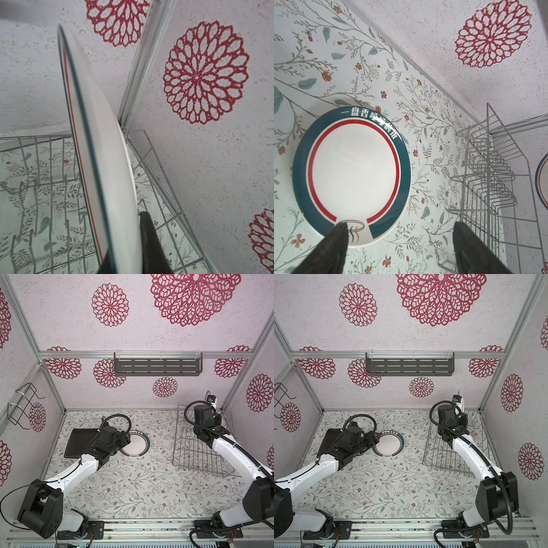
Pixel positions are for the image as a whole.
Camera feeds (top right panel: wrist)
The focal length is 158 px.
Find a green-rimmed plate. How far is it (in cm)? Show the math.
Pixel: (354, 171)
Endpoints: (295, 154), (408, 194)
Size in pixels = √((408 − 295)² + (194 − 154)²) = 120 px
Physical size ≈ 19.5 cm
Depth = focal length × physical size / size in pixels = 158 × 19.5 / 120 = 25.7 cm
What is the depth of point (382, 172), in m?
0.30
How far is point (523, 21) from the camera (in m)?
0.37
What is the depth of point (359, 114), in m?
0.27
